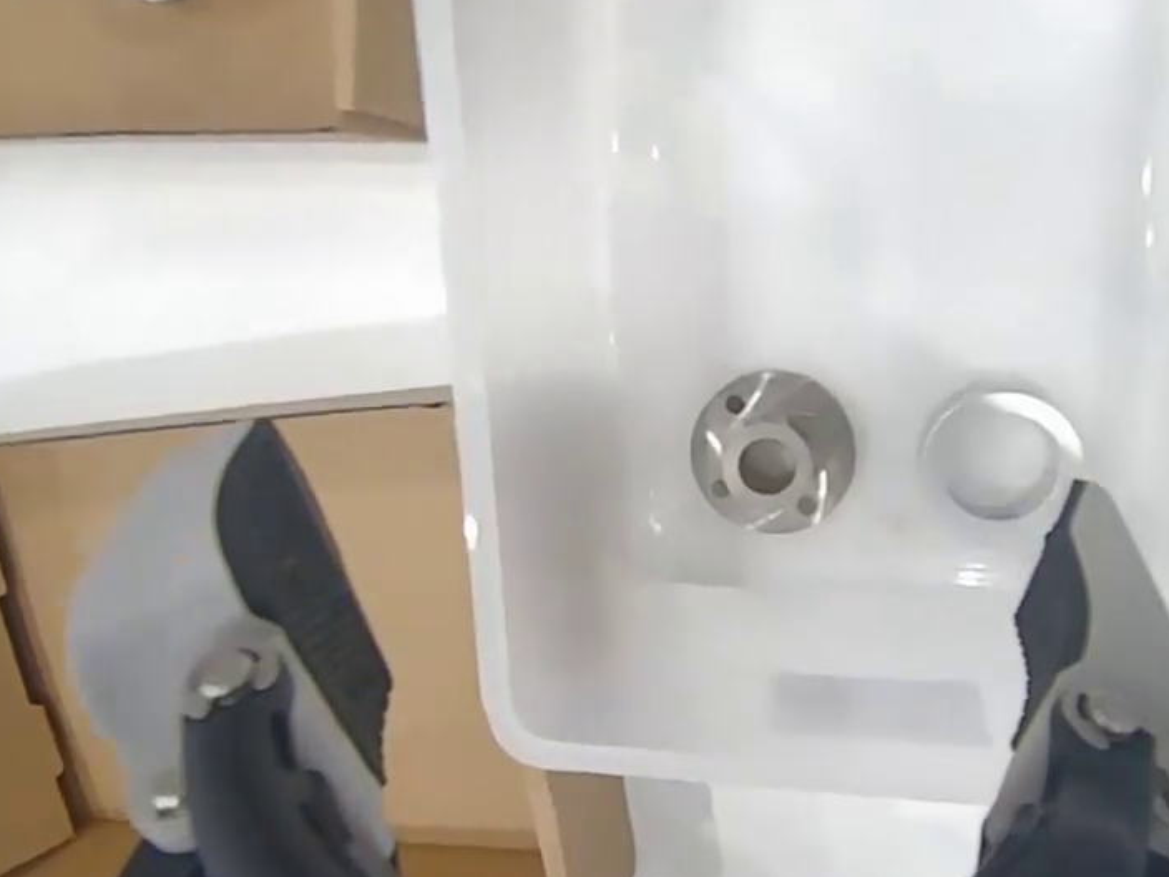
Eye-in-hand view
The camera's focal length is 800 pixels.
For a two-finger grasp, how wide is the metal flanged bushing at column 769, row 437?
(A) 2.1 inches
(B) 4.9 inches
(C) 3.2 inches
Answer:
(A) 2.1 inches
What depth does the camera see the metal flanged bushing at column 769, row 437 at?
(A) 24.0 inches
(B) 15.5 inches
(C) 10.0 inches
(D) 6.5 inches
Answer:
(C) 10.0 inches
